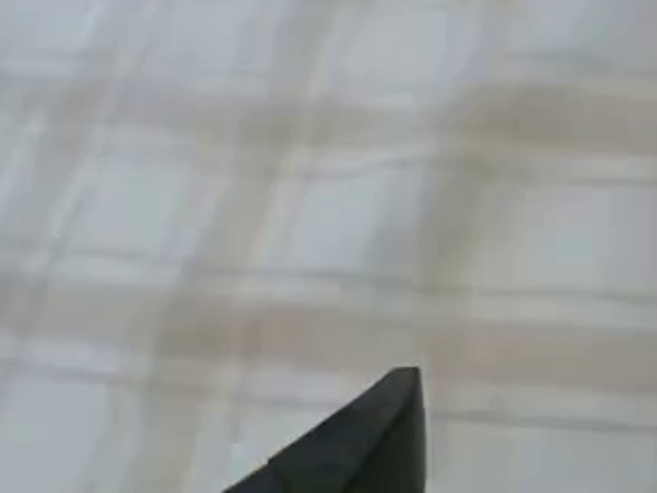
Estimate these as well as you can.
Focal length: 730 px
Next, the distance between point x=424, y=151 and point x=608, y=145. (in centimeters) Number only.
6.4

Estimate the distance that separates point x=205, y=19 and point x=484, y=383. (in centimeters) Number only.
17.8

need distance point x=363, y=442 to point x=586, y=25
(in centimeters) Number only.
23.4

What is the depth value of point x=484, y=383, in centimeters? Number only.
21.2

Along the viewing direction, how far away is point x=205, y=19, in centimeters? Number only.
29.7

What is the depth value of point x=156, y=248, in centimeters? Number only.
25.3

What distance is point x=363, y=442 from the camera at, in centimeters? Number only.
7.8

